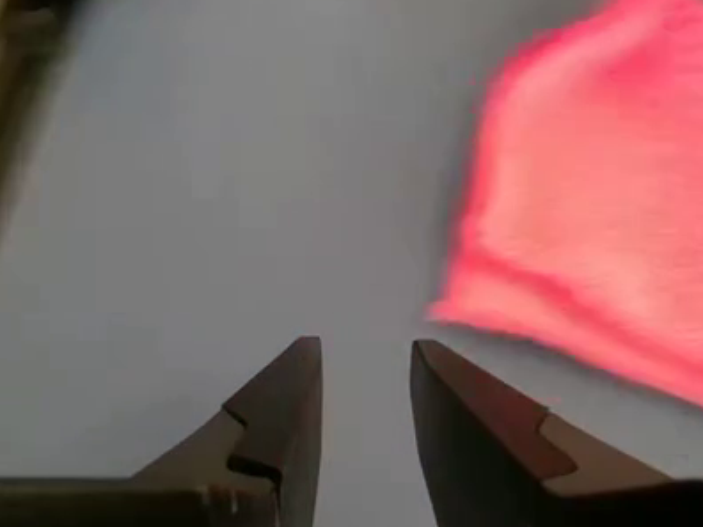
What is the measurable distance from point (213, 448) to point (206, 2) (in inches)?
7.03

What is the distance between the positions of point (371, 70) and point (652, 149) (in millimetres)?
104

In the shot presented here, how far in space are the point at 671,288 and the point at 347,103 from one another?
0.126m

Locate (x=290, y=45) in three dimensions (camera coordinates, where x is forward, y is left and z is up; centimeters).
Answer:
(20.2, 2.2, 7.7)

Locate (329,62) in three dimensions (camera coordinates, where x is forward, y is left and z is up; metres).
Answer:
(0.205, 0.008, 0.071)

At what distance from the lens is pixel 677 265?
204 mm

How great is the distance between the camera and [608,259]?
0.196 m

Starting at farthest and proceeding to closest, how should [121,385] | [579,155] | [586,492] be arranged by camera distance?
1. [579,155]
2. [121,385]
3. [586,492]

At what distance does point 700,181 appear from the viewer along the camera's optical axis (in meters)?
0.215

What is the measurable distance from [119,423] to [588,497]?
12.4 centimetres

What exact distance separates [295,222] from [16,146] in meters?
0.085

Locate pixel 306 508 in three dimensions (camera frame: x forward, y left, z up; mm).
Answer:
(85, 7, -37)

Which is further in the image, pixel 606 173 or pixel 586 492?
pixel 606 173

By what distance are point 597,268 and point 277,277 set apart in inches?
4.10

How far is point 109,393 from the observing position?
0.147 meters

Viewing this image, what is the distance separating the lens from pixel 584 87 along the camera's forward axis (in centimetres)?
21.0

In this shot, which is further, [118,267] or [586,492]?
[118,267]

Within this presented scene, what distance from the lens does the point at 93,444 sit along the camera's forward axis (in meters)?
0.142

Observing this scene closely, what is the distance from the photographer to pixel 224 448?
0.063m

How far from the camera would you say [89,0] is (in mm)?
184

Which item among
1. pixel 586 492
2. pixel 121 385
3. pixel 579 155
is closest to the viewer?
pixel 586 492

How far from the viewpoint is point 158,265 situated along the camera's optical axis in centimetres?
16.3
